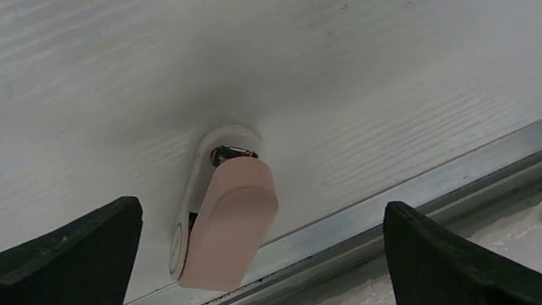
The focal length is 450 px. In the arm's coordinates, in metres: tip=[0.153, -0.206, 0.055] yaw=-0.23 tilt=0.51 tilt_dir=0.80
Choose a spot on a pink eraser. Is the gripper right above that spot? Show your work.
Pink eraser: at (225, 228)
Going straight down, the gripper lands at: (260, 207)
Offset right in the picture ≈ -0.012 m
Offset up in the picture ≈ -0.008 m
Picture right, in the arm's axes = (cos(yaw), sin(yaw)) = (cos(-0.23), sin(-0.23)) = (0.974, -0.228)
Picture up, in the arm's axes = (-sin(yaw), cos(yaw)) = (0.228, 0.974)
Move = offset right × picture right + offset up × picture up = -0.012 × (0.974, -0.228) + (-0.008) × (0.228, 0.974) = (-0.014, -0.005) m
Target = tip + move = (0.153, -0.206) + (-0.014, -0.005) = (0.139, -0.211) m
Length of the move = √((-0.014)² + (-0.005)²) = 0.015 m
Lined up (within 0.02 m)? 0.015 < 0.02, so yes
